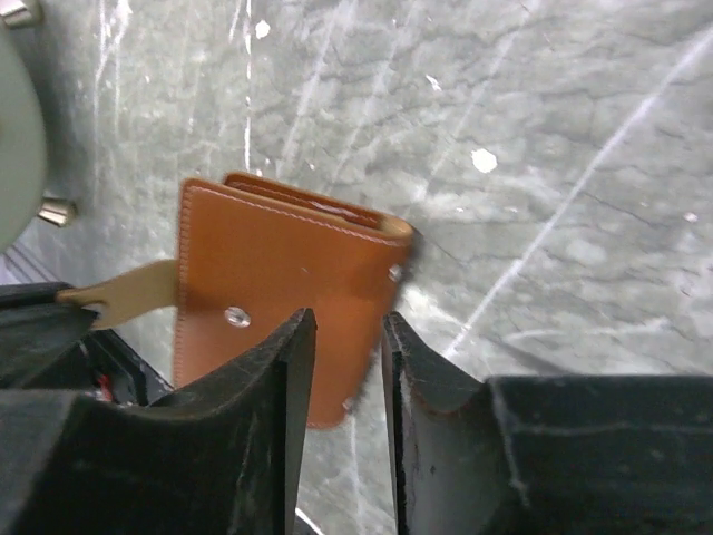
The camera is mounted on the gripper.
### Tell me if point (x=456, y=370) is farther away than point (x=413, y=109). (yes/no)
No.

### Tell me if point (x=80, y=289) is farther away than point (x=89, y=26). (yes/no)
No.

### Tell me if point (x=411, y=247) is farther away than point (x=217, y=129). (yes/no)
No.

